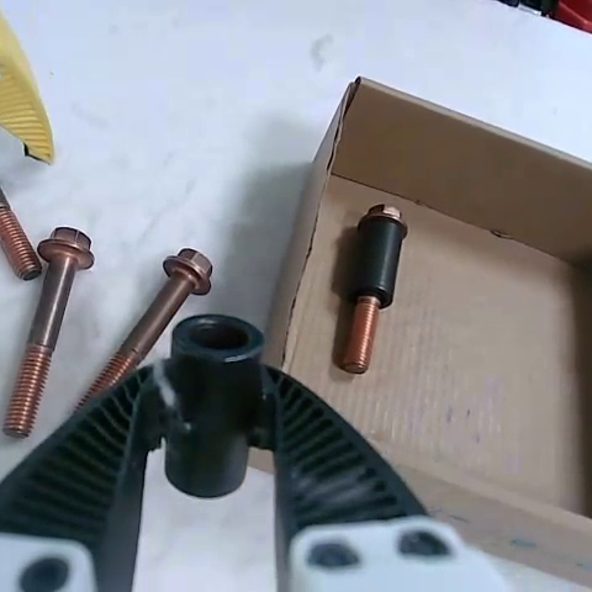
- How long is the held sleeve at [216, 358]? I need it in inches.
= 1.7
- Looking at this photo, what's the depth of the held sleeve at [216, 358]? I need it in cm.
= 11.3
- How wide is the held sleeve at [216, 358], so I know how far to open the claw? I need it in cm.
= 1.8
